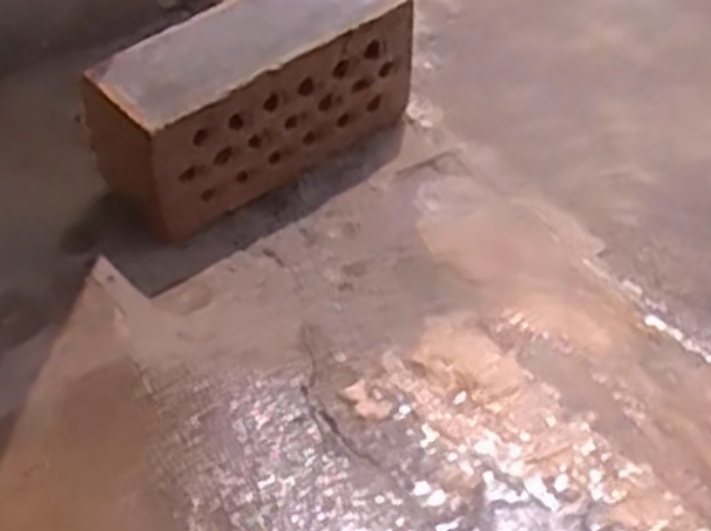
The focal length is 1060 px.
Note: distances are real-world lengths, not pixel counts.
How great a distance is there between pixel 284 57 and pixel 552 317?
0.806 ft

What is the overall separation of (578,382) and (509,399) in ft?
0.15

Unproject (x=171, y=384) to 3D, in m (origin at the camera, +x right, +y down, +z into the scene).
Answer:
(-0.114, 0.074, 0.646)

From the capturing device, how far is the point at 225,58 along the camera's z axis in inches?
27.86

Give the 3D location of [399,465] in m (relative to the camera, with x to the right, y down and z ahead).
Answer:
(0.026, 0.117, 0.613)

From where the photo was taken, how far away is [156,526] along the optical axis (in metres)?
0.58

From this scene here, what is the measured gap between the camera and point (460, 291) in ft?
2.31

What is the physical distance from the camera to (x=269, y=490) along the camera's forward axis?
59.8cm

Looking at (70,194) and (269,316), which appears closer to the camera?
(269,316)

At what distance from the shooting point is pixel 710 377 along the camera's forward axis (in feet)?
2.17

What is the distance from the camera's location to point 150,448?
61.7 centimetres

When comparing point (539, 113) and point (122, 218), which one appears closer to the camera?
point (122, 218)

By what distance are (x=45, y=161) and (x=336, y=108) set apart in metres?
0.22

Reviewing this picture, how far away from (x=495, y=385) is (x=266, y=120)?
0.24m

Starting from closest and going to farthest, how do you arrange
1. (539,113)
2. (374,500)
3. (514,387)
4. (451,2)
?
1. (374,500)
2. (514,387)
3. (539,113)
4. (451,2)

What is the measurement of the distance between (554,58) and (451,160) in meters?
0.15

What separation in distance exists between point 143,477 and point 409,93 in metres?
0.37

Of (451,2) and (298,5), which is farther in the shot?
(451,2)

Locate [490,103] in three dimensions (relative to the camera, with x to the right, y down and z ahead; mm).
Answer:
(105, -125, 848)

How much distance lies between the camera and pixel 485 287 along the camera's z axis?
703 millimetres

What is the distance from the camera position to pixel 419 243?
73.8cm

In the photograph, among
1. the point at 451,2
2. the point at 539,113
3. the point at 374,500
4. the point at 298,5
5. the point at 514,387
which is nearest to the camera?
the point at 374,500

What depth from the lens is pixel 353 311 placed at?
696 millimetres
